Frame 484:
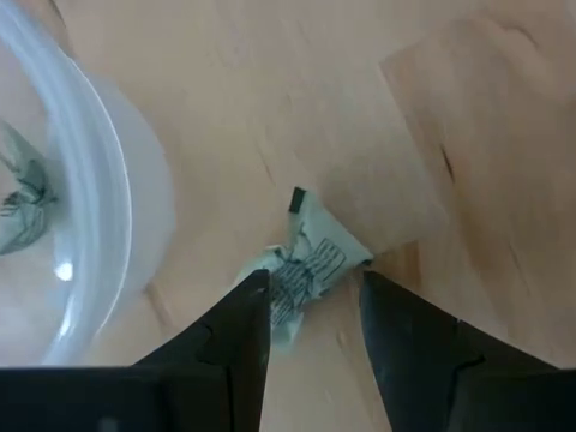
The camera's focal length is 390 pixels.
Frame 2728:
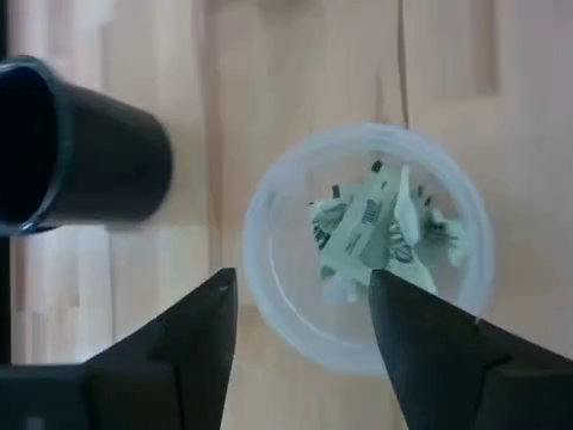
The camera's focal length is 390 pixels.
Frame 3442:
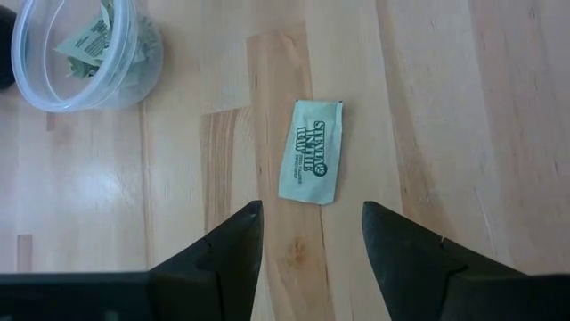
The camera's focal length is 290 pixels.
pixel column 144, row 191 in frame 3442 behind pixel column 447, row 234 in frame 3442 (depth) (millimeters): 75
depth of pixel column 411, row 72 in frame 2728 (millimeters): 210
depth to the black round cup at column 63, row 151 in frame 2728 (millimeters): 191
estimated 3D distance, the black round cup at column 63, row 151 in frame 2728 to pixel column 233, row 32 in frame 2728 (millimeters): 135
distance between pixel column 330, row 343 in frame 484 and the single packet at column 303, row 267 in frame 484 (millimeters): 27
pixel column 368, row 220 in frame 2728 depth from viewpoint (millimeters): 183
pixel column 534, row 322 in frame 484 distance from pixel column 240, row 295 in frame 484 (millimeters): 77
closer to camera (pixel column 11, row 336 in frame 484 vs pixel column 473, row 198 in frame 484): pixel column 473, row 198 in frame 484
